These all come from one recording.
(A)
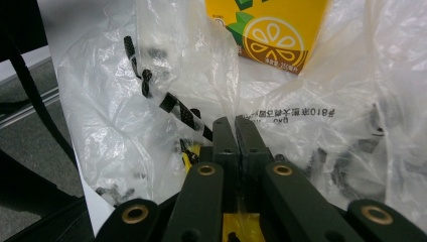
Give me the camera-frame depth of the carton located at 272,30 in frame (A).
11.5 centimetres.
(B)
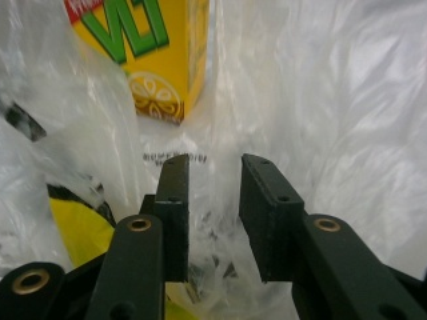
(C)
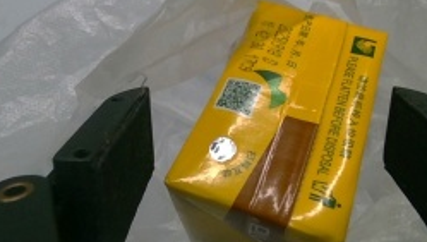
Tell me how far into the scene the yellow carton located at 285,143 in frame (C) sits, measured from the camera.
About 8.6 centimetres.
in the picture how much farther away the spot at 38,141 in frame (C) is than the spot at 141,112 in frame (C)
12.3 centimetres, approximately.
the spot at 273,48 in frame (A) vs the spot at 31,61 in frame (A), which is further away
The spot at 31,61 in frame (A) is more distant.
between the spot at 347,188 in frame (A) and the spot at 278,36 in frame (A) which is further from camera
Farther: the spot at 278,36 in frame (A)
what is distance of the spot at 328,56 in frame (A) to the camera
Maybe 13.0 centimetres.
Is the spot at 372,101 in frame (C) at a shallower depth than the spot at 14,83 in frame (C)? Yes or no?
Yes
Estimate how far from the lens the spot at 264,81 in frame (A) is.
About 12.2 centimetres.
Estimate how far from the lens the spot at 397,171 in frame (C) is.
That's 9.5 centimetres.
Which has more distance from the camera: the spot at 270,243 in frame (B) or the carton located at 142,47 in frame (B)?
Probably the carton located at 142,47 in frame (B).
